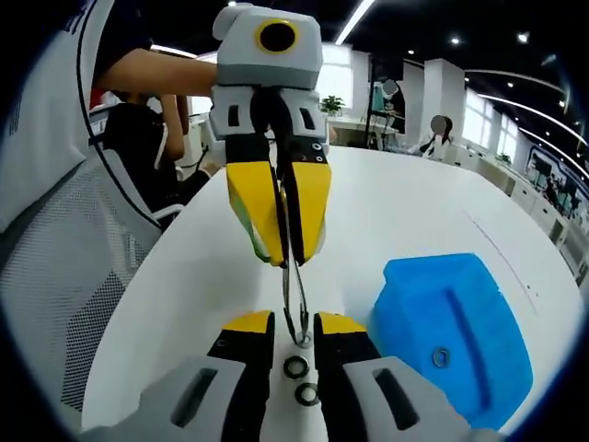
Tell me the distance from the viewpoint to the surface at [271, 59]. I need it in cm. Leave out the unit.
10
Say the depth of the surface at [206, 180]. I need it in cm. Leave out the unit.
78
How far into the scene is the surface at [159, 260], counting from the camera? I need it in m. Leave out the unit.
0.20
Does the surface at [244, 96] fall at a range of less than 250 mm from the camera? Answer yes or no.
Yes
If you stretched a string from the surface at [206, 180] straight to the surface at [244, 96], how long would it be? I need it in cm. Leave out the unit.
76
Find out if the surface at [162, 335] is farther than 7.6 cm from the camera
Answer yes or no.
Yes
